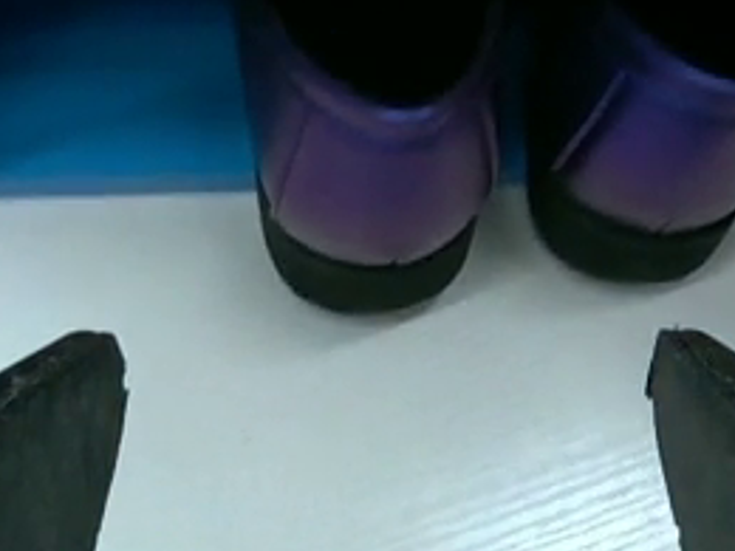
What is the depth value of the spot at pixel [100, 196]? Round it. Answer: 41 centimeters
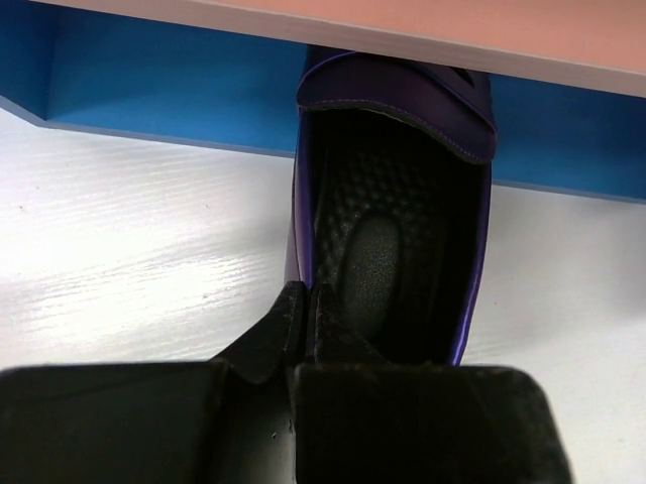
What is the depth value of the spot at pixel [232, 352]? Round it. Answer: 8 centimeters
